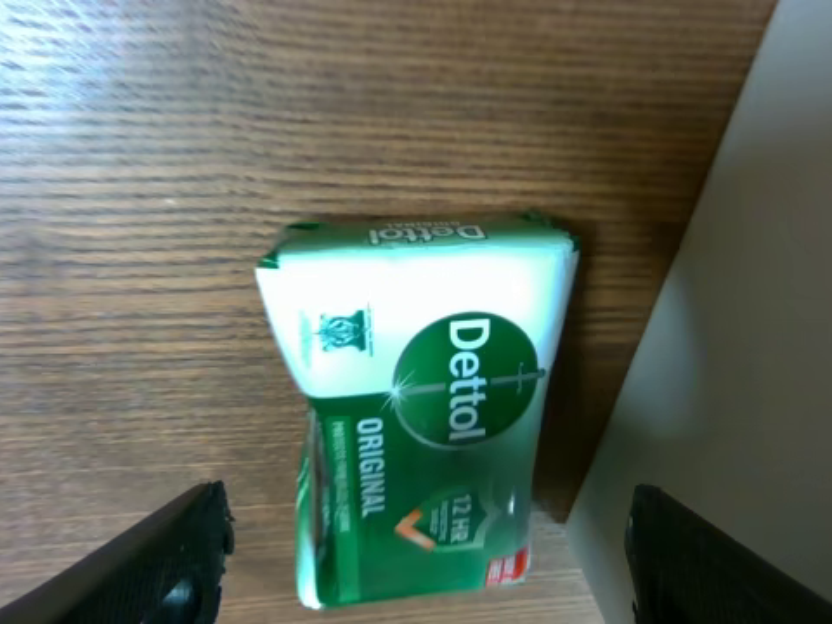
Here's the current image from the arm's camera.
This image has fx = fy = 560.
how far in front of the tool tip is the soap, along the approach 15 millimeters
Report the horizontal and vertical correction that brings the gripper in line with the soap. Left by 1 millimeter / up by 10 millimeters
